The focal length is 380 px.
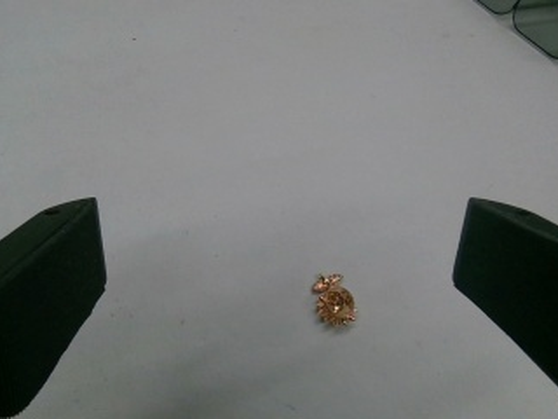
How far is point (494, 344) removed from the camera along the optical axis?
14.8cm

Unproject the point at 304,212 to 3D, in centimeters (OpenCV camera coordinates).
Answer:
(1.1, 0.1, 17.0)

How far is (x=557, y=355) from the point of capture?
7.5 cm

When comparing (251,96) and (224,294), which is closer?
(224,294)

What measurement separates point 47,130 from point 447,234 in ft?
0.64

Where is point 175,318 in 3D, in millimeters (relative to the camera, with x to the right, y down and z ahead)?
(-37, 39, 134)

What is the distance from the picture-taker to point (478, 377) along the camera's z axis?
13.9 centimetres

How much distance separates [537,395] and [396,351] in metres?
0.05

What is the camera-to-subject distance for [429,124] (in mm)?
219

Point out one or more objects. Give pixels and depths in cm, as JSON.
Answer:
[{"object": "gold brooch", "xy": [335, 302], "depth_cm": 14.4}]

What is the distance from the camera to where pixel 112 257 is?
0.471 feet

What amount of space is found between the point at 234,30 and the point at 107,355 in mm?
210

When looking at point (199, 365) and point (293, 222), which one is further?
point (293, 222)

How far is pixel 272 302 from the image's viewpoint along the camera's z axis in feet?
0.47

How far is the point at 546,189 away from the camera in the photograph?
20.2cm

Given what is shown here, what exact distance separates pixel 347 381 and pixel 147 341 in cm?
7.0

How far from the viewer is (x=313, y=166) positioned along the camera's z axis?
0.613 feet

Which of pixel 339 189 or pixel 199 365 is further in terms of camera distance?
pixel 339 189
